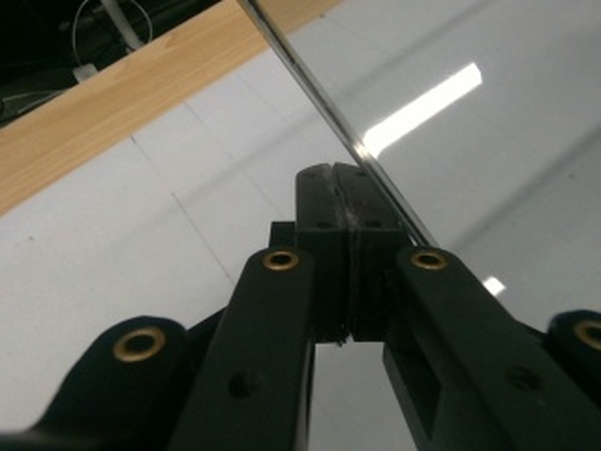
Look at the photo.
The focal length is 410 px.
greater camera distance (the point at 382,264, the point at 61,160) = point at 61,160
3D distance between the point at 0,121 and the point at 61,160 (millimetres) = 1495
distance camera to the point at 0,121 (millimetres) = 1403
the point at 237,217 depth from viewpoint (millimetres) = 168
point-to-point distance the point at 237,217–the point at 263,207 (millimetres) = 11
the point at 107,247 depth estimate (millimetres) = 173
